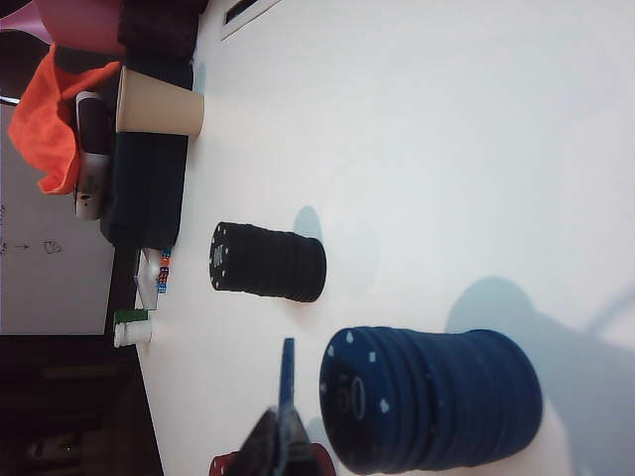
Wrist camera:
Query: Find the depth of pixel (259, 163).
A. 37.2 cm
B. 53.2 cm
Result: A
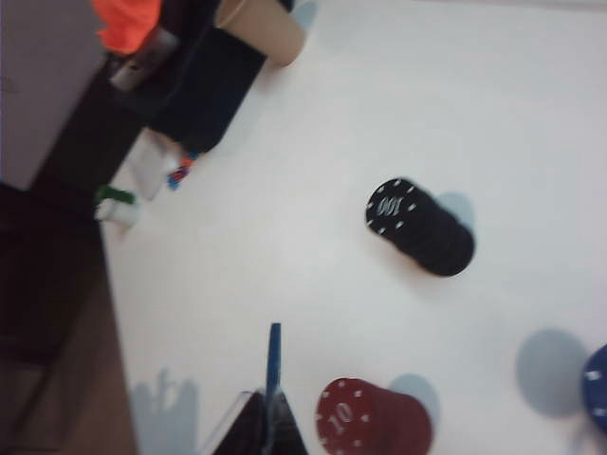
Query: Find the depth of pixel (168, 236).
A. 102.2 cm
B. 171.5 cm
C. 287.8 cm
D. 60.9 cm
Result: D
